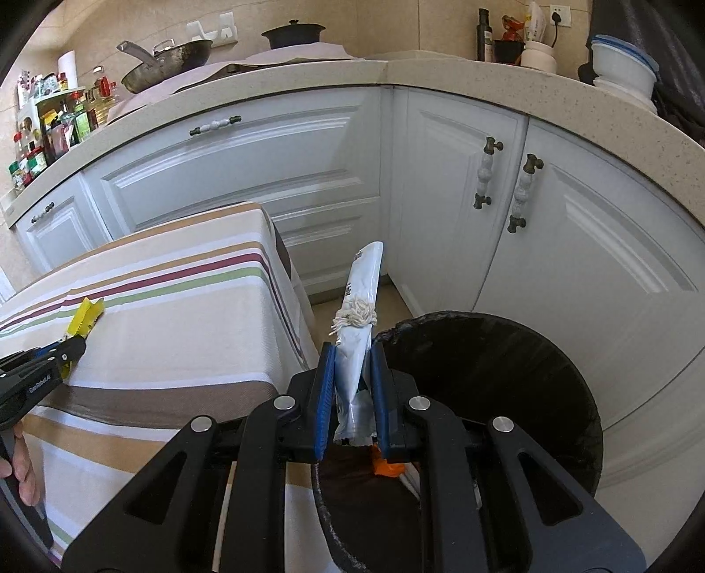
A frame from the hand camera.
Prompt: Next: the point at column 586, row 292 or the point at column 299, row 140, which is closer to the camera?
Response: The point at column 586, row 292

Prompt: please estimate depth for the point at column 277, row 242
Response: 347 mm

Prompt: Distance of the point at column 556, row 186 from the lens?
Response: 253 mm

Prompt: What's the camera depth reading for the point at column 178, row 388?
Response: 137 mm

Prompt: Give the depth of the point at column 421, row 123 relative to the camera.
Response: 487 mm

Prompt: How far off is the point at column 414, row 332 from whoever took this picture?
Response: 252 mm

